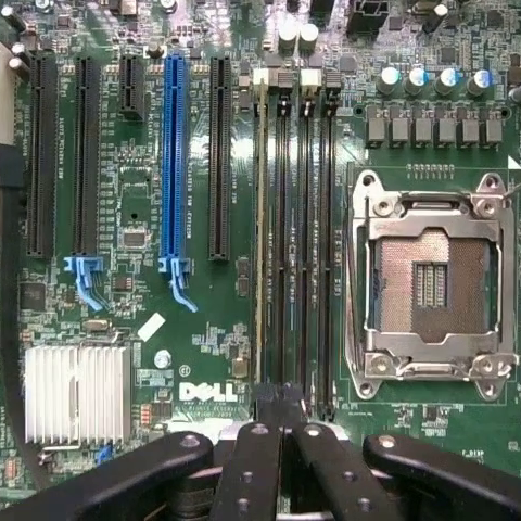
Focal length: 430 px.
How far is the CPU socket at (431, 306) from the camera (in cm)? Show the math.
Actual size ≈ 8.3 cm
Endpoints: (431, 378), (433, 192)
Size in pixels = √((433 - 431)² + (378 - 192)²) = 186 px
Depth = focal length · actual size / size in pixels = 430 · 8.3 / 186 = 19.2 cm
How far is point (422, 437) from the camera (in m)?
0.193
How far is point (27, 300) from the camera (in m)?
0.196
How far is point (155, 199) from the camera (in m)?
0.196
